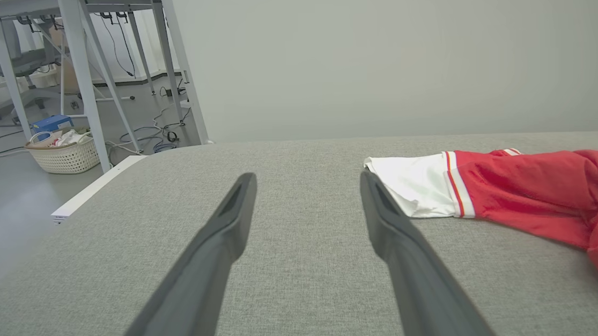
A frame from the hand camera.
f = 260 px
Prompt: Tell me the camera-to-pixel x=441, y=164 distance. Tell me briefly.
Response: 34.3 centimetres.

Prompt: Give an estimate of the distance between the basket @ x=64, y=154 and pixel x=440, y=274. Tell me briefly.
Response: Straight line: 150.1 centimetres.

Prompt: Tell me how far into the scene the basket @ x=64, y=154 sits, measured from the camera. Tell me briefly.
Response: The depth is 111.1 centimetres.

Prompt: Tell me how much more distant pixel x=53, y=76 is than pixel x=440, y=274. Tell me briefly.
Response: Looks like 192.7 centimetres.

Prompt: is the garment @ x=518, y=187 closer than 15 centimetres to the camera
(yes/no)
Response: No.

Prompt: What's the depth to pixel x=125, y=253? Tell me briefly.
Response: Around 27.6 centimetres.

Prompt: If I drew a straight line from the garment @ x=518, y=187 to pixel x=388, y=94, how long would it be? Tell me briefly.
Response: Roughly 43.9 centimetres.

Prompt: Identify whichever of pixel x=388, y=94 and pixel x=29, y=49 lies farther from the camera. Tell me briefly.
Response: Pixel x=29, y=49 lies farther out.

